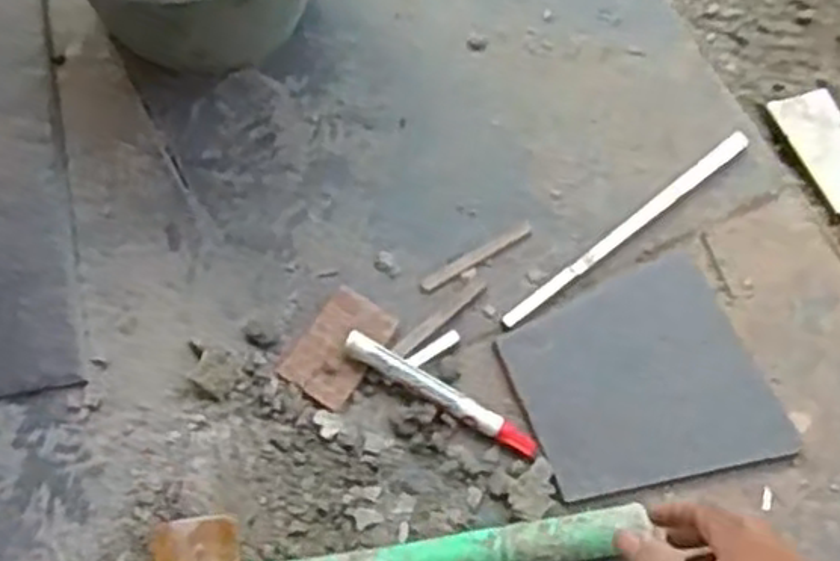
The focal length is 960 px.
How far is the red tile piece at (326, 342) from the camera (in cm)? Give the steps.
Opposite edges: (371, 302), (304, 396)
Physical span parallel to the image plane ≈ 7.9 cm
Span in pixels = √((371 - 304)² + (396 - 302)²) = 115 px
Distance = focal length × physical span / span in pixels = 960 × 7.9 / 115 = 65.9 cm
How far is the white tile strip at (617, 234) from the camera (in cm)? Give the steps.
Opposite edges: (502, 328), (745, 137)
Physical span parallel to the image plane ≈ 22.1 cm
Span in pixels = √((745 - 502)² + (328 - 137)²) = 309 px
Distance = focal length × physical span / span in pixels = 960 × 22.1 / 309 = 68.7 cm
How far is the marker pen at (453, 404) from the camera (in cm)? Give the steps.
Opposite edges: (345, 341), (538, 450)
Physical span parallel to the image plane ≈ 14.9 cm
Span in pixels = √((538 - 345)² + (450 - 341)²) = 222 px
Distance = focal length × physical span / span in pixels = 960 × 14.9 / 222 = 64.4 cm
